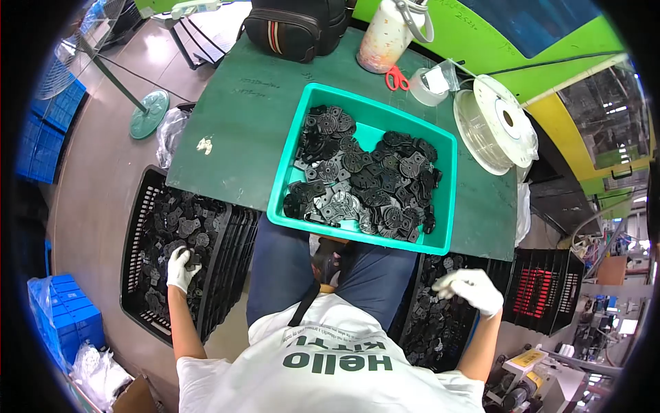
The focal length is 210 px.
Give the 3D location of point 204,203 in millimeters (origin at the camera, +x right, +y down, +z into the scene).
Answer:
(-414, -17, 551)

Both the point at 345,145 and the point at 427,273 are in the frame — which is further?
the point at 427,273

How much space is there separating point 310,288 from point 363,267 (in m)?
0.143

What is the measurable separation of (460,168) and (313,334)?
0.516m

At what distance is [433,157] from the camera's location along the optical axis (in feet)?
1.460

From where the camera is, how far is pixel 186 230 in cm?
50.0

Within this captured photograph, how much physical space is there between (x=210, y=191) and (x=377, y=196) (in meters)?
0.326

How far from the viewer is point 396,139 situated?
0.430m

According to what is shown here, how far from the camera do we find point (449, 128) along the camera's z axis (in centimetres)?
49.4

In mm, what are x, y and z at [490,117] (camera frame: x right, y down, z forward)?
(393, -238, 410)

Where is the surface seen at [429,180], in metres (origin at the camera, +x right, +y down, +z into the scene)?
(0.192, -0.062, 0.423)

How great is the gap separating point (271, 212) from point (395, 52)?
434mm

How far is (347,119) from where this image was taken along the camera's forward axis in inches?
15.70

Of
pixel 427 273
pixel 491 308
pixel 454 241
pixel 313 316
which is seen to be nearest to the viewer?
pixel 491 308

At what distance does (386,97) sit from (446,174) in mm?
235

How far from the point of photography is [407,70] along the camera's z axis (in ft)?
1.624

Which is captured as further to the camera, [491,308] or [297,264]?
[297,264]

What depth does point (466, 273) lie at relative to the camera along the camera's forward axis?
315mm

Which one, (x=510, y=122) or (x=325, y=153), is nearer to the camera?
(x=325, y=153)

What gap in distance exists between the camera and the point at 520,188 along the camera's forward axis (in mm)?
1088

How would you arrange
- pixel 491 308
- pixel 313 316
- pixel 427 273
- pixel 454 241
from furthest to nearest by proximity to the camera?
1. pixel 427 273
2. pixel 454 241
3. pixel 313 316
4. pixel 491 308

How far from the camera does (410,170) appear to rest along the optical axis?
418mm

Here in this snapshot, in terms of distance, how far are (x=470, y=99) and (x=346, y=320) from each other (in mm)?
674
